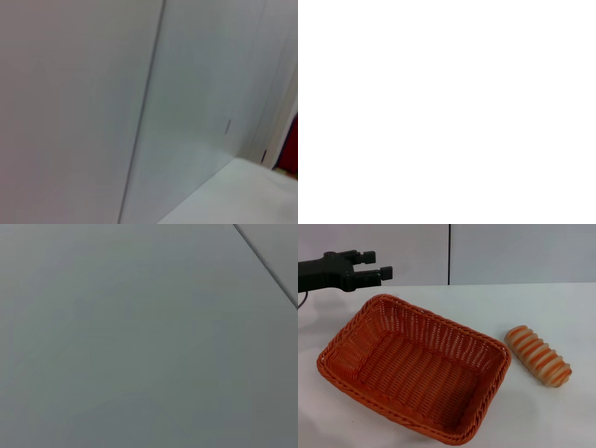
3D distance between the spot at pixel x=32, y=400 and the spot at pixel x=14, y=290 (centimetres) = 9.1
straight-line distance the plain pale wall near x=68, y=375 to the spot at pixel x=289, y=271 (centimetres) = 18.7
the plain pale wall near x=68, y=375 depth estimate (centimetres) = 38.9
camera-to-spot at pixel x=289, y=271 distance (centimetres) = 43.7
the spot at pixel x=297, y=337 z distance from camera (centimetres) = 41.0
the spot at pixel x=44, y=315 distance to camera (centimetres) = 41.2
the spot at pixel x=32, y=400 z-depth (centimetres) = 37.8
